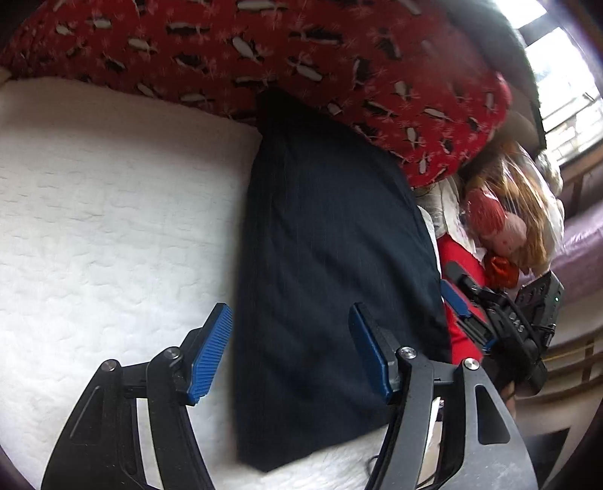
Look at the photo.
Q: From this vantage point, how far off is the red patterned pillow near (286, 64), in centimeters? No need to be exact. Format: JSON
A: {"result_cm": 22}
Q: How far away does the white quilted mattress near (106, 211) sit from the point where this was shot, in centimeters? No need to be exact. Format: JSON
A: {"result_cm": 13}
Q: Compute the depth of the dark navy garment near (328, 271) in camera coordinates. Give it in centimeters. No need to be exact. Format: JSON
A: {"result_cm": 16}
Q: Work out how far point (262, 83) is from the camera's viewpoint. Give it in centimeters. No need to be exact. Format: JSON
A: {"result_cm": 25}
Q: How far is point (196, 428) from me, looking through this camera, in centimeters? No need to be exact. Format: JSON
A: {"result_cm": 12}
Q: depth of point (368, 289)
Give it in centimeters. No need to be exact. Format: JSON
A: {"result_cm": 17}
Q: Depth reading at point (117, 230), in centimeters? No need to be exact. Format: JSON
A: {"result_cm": 14}
